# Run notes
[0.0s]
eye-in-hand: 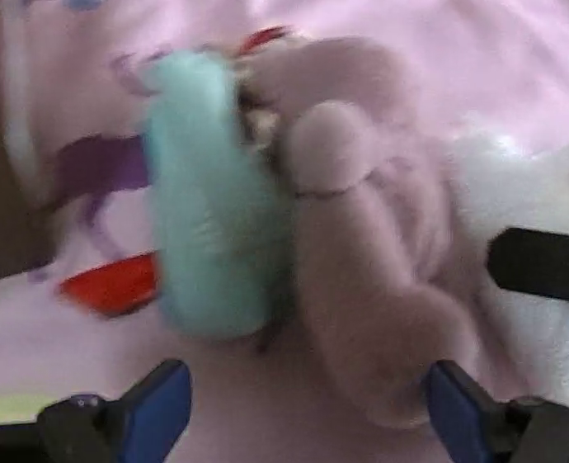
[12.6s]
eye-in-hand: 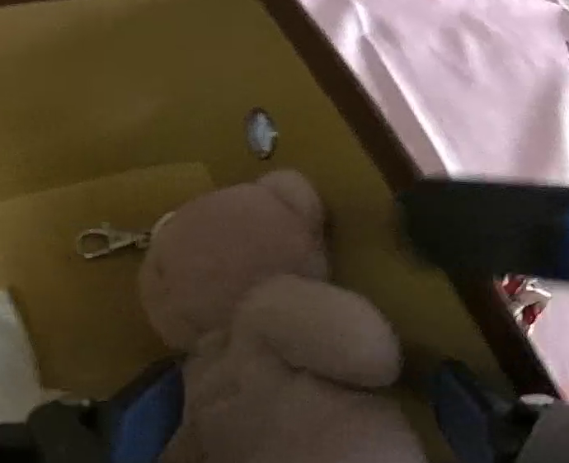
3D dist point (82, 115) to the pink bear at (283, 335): 4.7 inches
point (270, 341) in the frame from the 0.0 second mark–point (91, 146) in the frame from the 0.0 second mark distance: 4.4 inches
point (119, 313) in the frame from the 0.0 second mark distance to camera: 8.5 inches
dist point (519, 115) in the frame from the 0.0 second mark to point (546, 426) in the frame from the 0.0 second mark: 9.6 inches
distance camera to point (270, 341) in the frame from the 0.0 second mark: 8.8 inches
